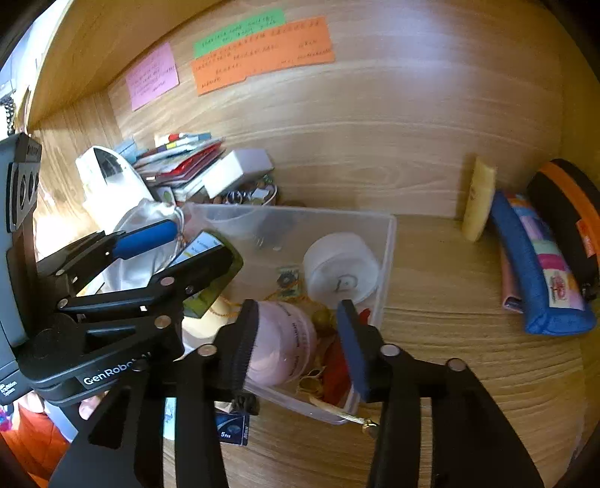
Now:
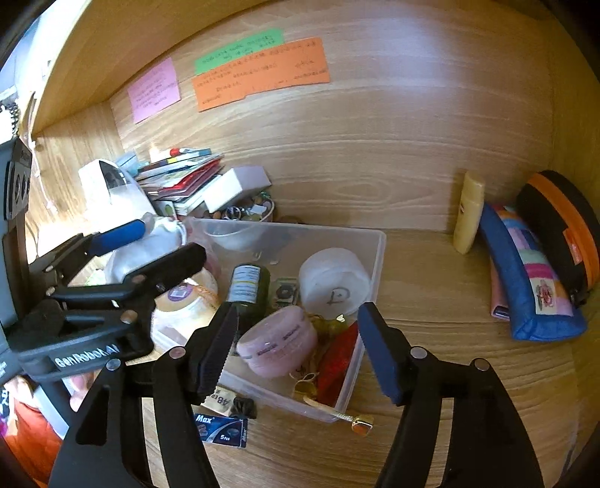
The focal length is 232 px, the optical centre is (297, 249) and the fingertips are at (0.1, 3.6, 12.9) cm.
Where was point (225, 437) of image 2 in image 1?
[226, 435]
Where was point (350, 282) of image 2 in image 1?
[358, 270]
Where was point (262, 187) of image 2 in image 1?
[264, 171]
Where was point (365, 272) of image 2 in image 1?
[374, 258]
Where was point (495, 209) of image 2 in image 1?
[506, 196]
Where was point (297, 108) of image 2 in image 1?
[300, 89]
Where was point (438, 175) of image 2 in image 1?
[448, 159]
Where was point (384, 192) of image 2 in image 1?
[392, 176]
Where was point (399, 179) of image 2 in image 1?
[408, 163]
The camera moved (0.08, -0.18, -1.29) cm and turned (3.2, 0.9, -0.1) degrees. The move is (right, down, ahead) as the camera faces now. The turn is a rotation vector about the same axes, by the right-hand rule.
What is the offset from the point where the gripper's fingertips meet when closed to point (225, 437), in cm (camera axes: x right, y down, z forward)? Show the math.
Same point in image 1: (226, 435)
Lens distortion: too large to triangulate
Depth by eye ≈ 13.3 cm
Right of the camera ≈ -5.8 cm
Down from the camera ≈ 15.1 cm
Offset = (right, down, depth) - fingertips = (-5.8, 15.1, 13.3) - (0.1, 3.6, 12.9) = (-5.9, 11.5, 0.4) cm
Between the fingers? no
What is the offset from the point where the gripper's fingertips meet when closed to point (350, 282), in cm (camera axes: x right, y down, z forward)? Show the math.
Same point in image 1: (358, 270)
Lens distortion: small
Corrected for the turn = (358, 270) rotated by (-3.2, -0.9, 0.1) degrees = (354, 283)
Disparity in x = 354 - 350 = 4 px, too small to triangulate
Depth by eye ≈ 19.1 cm
Right of the camera ≈ 4.5 cm
Down from the camera ≈ 2.8 cm
Offset = (right, down, depth) - fingertips = (4.5, 2.8, 19.1) - (0.1, 3.6, 12.9) = (4.4, -0.8, 6.2) cm
Between the fingers? no
